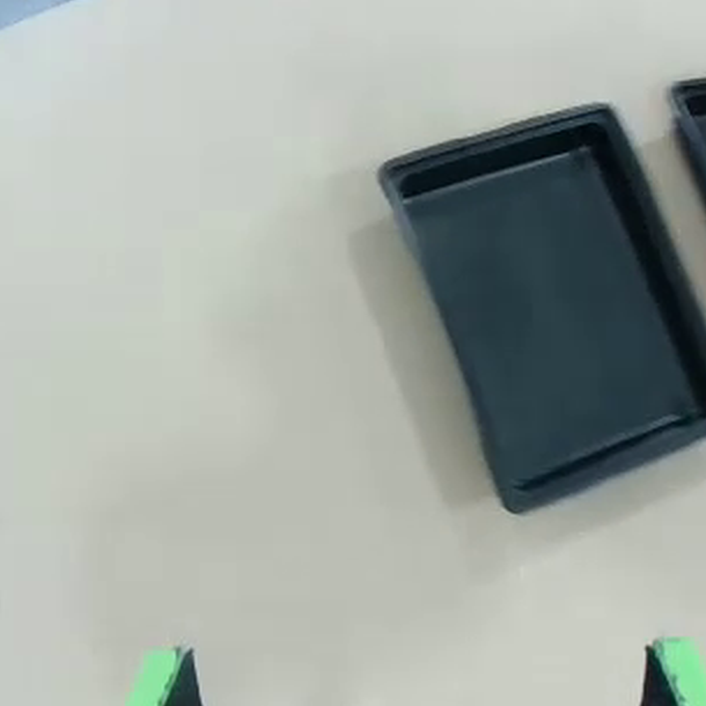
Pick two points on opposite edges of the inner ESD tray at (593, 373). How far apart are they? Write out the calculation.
Real size ≈ 18.7 cm
Opposite edges: (498, 131), (625, 469)
Size in pixels = √((625 - 498)² + (469 - 131)²) = 361 px
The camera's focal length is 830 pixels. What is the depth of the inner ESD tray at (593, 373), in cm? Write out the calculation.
Distance = focal length × real size / size in pixels = 830 × 18.7 / 361 = 43.0 cm
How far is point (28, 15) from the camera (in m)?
1.308
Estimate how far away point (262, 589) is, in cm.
40.5
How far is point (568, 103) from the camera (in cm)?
45.8
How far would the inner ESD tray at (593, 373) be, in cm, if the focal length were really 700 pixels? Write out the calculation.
Distance = focal length × real size / size in pixels = 700 × 18.7 / 361 = 36.3 cm
